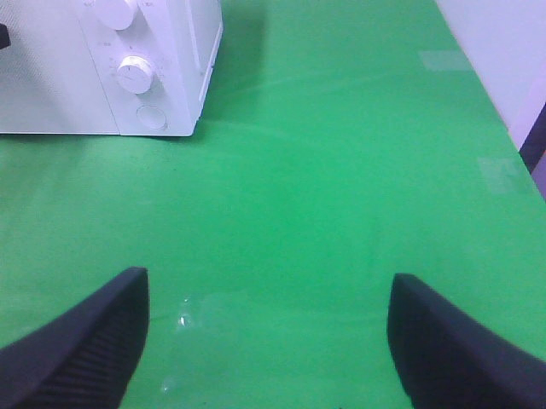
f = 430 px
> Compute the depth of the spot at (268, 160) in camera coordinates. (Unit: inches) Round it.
21 inches or so.
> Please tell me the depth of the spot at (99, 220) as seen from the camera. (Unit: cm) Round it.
The depth is 46 centimetres.
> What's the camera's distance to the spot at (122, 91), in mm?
I'd estimate 482 millimetres.
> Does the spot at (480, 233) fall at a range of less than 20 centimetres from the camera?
No
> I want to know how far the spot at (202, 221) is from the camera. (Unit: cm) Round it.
That's 46 centimetres.
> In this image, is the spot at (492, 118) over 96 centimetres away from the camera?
No
